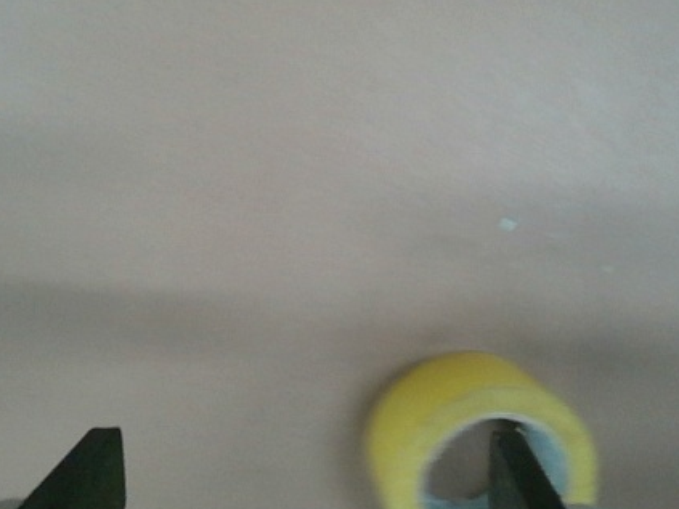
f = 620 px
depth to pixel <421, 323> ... 13 inches
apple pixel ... apple not visible
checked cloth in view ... 0
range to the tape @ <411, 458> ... 12 inches
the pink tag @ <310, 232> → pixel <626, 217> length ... not found
